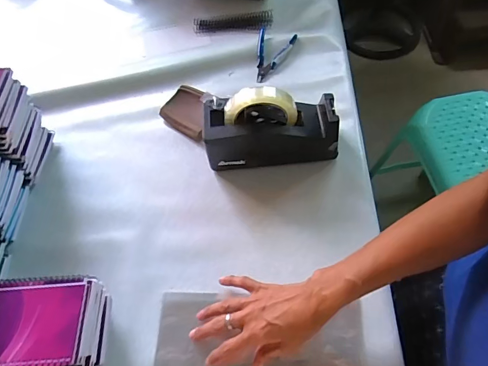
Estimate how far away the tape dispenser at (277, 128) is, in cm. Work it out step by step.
Edge pixels: (202, 132), (339, 119)
Actual size across the view: about 20.8 cm
Size in the image = sqrt((339 - 202)^2 + (132 - 119)^2) = 138 px
Focal length: about 390 px
Depth = focal length * actual size / size in the image = 390 * 20.8 / 138 = 58.8 cm
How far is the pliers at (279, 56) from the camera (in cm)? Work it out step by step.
Edge pixels: (261, 36), (260, 82)
Actual size across the view: about 8.8 cm
Size in the image = sqrt((261 - 260)^2 + (82 - 36)^2) = 46 px
Depth = focal length * actual size / size in the image = 390 * 8.8 / 46 = 74.6 cm
